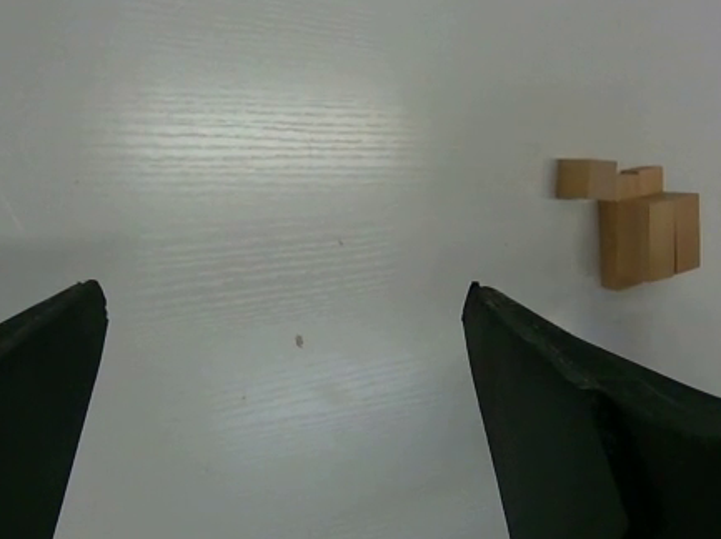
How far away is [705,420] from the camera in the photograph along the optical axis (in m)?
0.076

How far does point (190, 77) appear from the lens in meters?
0.287

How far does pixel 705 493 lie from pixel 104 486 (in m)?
0.287

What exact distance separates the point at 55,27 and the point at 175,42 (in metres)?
0.051

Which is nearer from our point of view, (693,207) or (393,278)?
(393,278)

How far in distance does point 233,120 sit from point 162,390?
131mm

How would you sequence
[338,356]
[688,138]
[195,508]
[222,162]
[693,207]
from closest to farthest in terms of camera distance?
[222,162] → [195,508] → [338,356] → [693,207] → [688,138]

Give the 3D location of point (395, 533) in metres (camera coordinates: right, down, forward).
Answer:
(0.019, 0.152, 0.391)

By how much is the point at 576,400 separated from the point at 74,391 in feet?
0.312

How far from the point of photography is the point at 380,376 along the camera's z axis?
1.207ft

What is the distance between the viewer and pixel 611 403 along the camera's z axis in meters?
0.084

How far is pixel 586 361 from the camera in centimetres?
10.0

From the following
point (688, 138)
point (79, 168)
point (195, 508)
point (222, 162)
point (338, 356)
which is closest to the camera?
point (79, 168)

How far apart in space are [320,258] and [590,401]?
0.255 m

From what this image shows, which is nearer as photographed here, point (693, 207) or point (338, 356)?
point (338, 356)

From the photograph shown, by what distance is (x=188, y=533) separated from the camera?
32.2 cm

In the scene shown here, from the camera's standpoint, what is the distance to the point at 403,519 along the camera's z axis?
39.2 cm

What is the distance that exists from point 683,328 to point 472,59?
0.909ft

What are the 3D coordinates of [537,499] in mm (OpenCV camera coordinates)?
(28, 37, 109)

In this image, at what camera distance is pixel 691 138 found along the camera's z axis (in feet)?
1.574

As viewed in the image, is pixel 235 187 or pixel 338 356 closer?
pixel 235 187

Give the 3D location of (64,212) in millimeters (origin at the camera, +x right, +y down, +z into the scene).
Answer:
(-127, -24, 268)

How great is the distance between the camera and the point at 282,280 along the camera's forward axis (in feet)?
1.074
